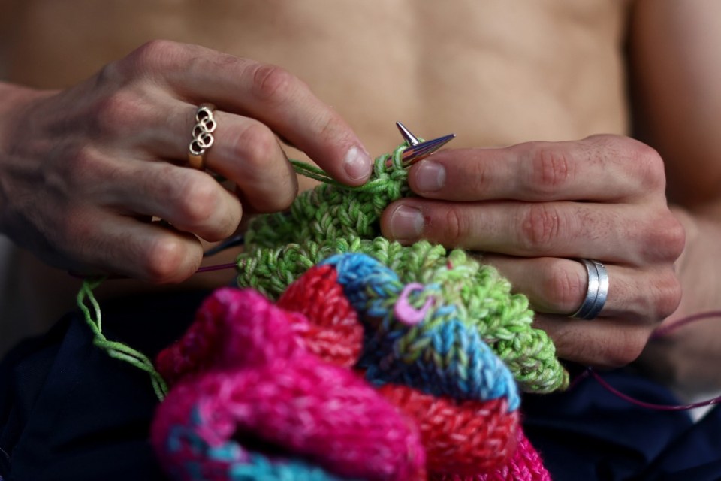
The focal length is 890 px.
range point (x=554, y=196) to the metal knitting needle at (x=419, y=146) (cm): 4
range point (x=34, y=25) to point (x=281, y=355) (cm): 21
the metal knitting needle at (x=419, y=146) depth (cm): 25
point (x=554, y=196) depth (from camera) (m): 0.26
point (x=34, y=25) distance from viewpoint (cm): 34
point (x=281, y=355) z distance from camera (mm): 196
